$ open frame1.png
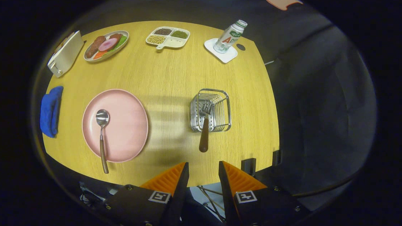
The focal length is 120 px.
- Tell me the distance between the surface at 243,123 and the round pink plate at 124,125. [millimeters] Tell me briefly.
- Approximately 375 mm.
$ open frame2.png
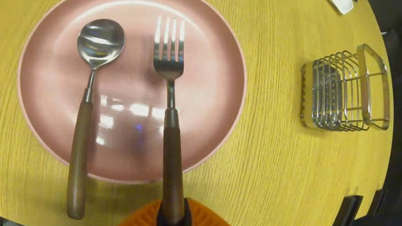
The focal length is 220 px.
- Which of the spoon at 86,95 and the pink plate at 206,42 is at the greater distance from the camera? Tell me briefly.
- The pink plate is further.
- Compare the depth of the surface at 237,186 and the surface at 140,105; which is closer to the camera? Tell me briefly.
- The surface at 140,105, it seems.
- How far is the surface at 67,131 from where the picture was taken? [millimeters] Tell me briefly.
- Depth: 165 mm.
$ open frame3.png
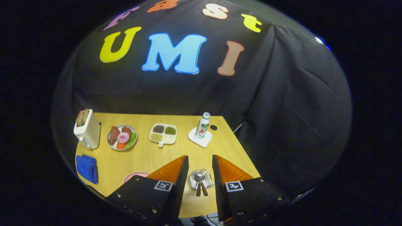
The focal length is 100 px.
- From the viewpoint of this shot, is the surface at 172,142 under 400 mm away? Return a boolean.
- false
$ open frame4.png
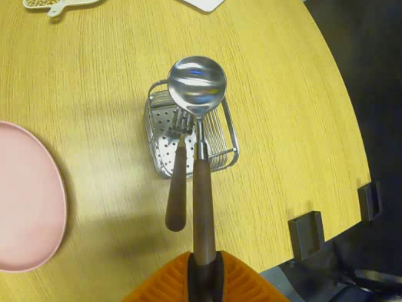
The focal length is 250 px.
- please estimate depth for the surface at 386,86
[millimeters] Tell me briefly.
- Estimated at 585 mm.
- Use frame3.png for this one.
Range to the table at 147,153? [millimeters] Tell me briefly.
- Roughly 450 mm from the viewpoint.
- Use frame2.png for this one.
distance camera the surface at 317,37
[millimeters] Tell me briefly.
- The depth is 314 mm.
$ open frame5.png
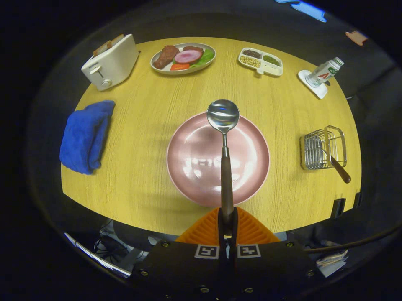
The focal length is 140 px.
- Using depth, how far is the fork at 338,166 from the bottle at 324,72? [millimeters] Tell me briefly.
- About 398 mm, straight-line.
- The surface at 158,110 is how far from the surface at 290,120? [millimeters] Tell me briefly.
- It's about 349 mm.
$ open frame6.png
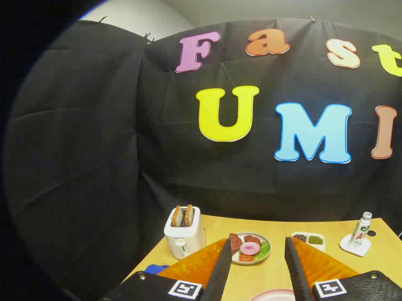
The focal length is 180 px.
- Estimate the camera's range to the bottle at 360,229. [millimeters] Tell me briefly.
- Close to 400 mm.
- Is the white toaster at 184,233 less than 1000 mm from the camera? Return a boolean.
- true
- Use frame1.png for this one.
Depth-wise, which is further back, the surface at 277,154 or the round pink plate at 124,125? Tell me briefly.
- The surface at 277,154, it's more distant.
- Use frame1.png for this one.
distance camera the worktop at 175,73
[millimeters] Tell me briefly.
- Somewhere near 360 mm.
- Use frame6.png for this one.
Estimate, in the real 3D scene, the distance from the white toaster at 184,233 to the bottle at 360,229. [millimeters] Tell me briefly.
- Approximately 674 mm.
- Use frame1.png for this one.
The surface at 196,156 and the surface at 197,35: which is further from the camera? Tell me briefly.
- The surface at 197,35 is farther.
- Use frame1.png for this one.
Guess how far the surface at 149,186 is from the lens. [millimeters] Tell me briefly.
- Depth: 77 mm.
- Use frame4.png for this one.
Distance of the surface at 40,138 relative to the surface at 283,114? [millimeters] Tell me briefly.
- It's about 369 mm.
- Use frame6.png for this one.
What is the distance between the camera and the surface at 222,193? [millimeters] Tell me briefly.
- 873 mm, roughly.
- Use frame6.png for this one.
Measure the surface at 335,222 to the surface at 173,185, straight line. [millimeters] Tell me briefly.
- It comes to 934 mm.
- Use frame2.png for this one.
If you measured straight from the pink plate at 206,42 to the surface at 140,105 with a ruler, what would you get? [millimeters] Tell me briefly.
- Close to 101 mm.
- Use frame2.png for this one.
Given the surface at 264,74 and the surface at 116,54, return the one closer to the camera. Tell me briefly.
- The surface at 116,54, by the look of it.
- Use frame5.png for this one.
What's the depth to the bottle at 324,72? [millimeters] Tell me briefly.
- Maybe 243 mm.
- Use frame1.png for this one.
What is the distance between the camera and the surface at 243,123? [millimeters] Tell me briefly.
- It's 395 mm away.
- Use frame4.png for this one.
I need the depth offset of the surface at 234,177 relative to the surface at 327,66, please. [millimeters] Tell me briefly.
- Just about -114 mm.
